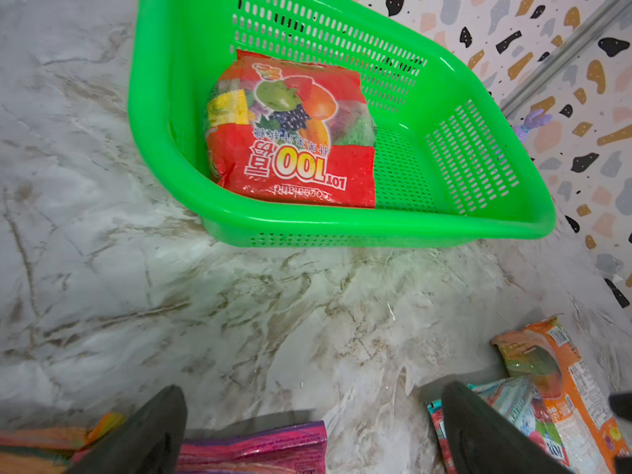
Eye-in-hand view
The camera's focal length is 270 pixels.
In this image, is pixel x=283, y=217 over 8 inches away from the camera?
no

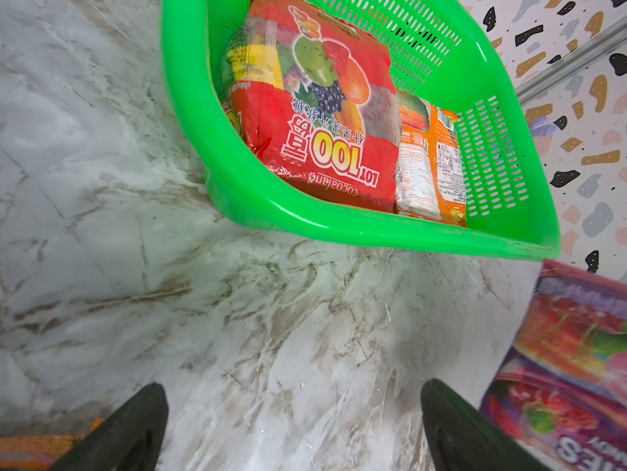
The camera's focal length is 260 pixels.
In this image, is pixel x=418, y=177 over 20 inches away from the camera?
no

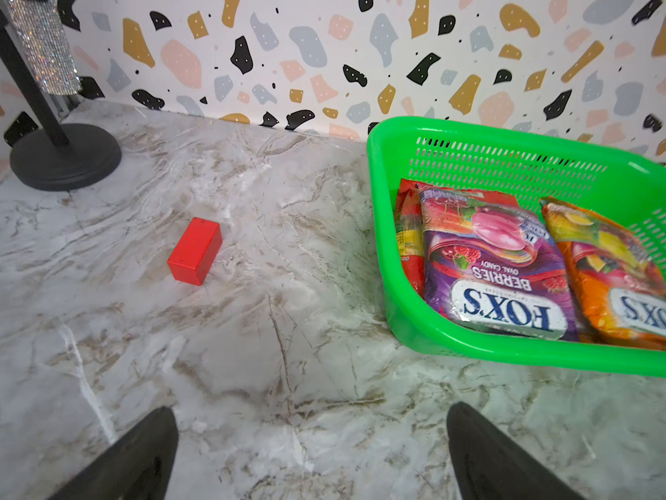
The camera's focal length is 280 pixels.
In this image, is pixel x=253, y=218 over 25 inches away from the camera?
no

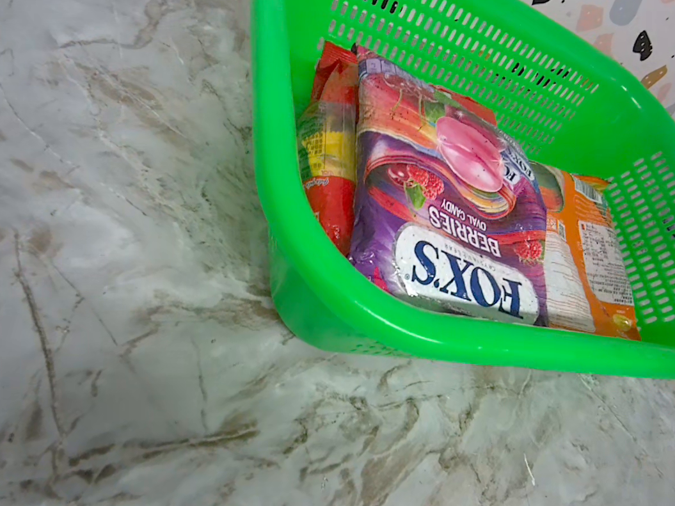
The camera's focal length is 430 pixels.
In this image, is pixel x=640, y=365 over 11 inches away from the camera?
no

